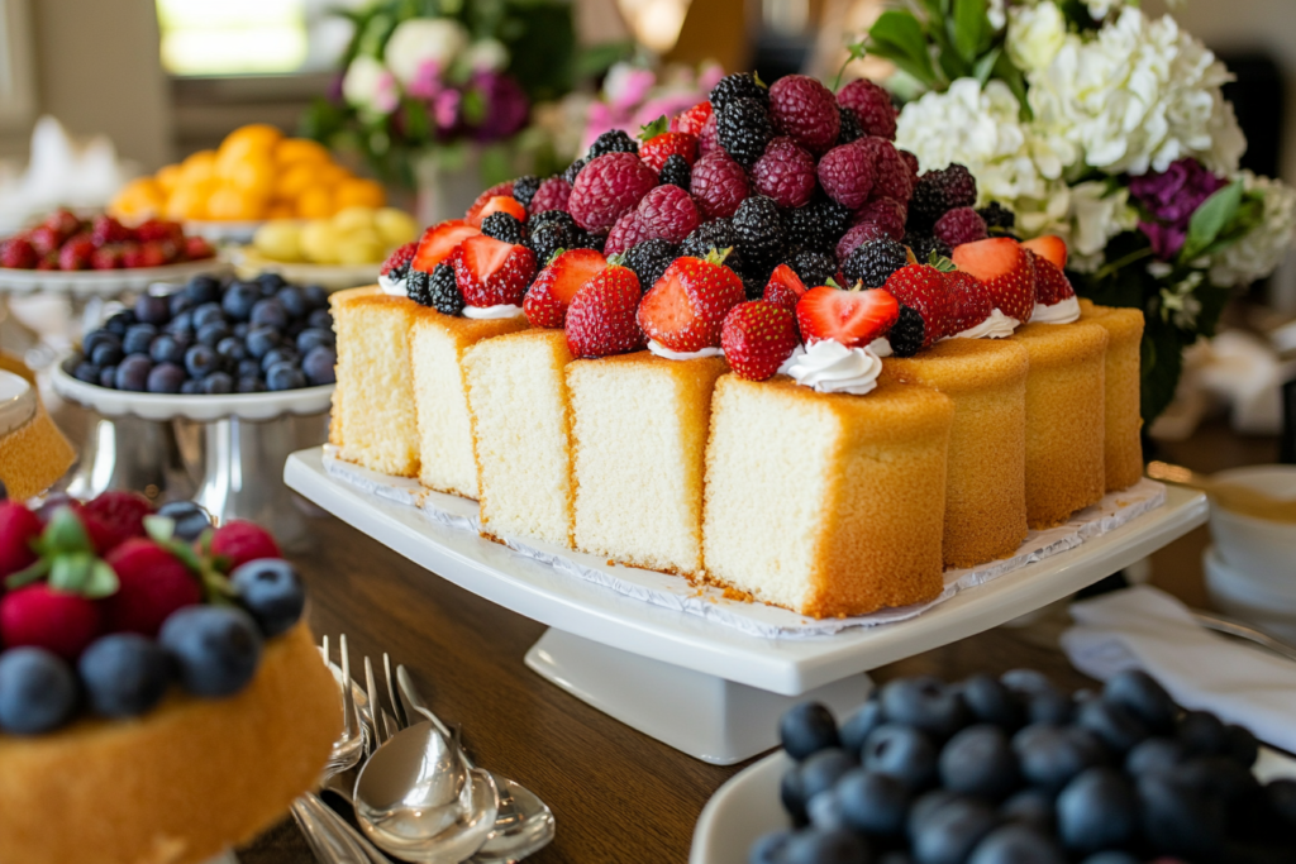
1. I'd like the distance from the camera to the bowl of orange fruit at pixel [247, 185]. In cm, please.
about 132.3 centimeters
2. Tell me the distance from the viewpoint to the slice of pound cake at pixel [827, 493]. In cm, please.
about 60.8 centimeters
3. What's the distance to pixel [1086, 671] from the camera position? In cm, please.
about 72.6 centimeters
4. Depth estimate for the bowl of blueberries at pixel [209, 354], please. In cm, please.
about 82.1 centimeters
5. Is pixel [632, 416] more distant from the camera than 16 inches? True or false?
true
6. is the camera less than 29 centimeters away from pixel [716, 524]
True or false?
false
